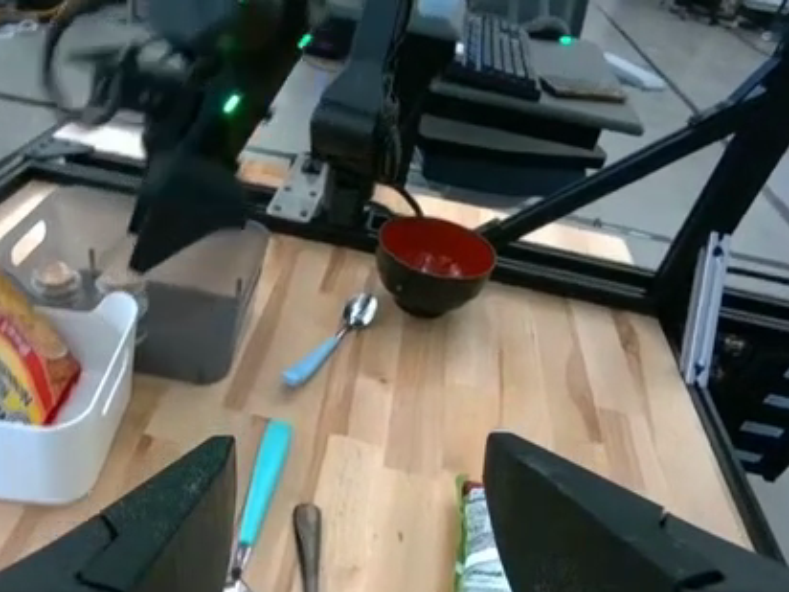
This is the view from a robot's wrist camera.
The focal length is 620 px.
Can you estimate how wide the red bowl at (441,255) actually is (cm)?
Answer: ~11.0 centimetres
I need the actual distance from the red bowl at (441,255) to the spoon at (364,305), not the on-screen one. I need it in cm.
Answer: ~10.3 centimetres
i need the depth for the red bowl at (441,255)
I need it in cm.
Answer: ~63.1 centimetres
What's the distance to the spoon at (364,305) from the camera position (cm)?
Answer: ~59.6 centimetres
